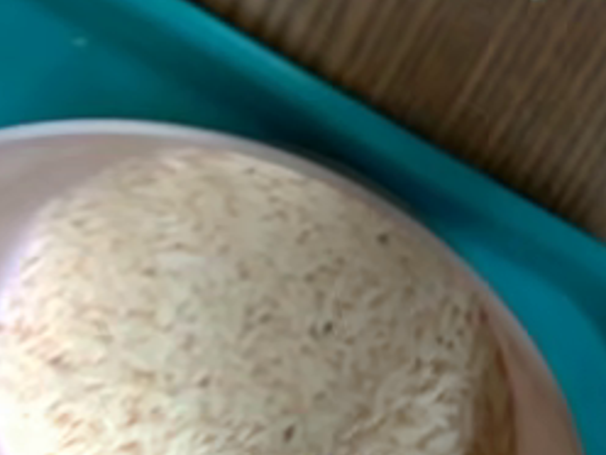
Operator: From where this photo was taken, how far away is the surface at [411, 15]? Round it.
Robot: 13 centimeters
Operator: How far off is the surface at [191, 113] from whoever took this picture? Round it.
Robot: 14 centimeters
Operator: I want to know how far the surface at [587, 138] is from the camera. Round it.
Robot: 13 centimeters
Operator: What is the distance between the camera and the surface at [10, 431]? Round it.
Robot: 16 centimeters
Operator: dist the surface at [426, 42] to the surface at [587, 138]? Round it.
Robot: 3 centimeters
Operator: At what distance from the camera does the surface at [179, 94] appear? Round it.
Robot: 14 centimeters
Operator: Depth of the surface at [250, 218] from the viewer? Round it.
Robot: 14 centimeters
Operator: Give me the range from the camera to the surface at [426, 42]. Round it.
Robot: 14 centimeters
